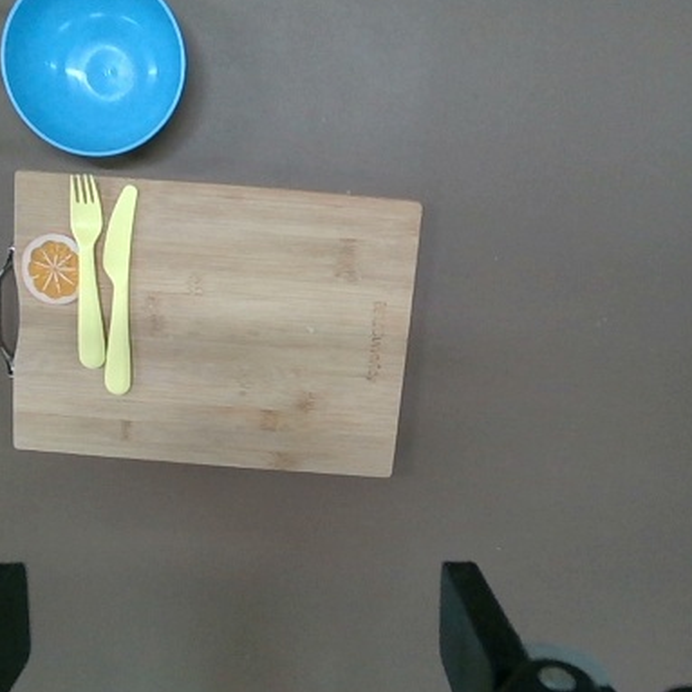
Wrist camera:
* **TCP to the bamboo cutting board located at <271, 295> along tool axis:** 0.42 m.
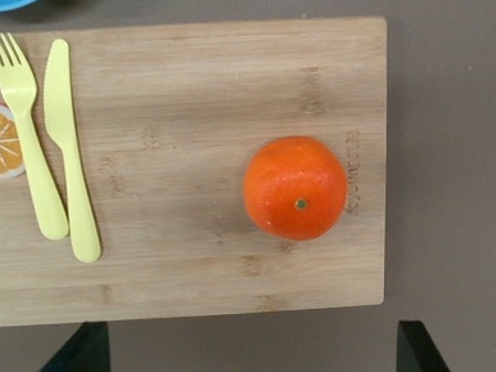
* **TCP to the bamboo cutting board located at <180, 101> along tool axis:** 0.21 m.
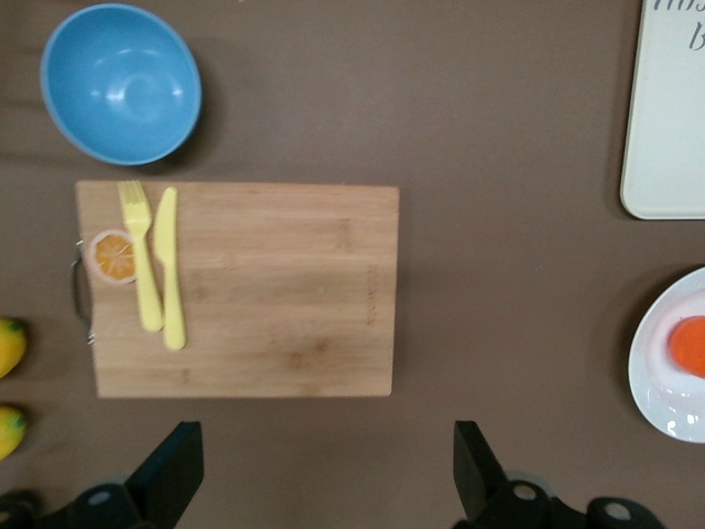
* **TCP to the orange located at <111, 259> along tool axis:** 0.28 m.
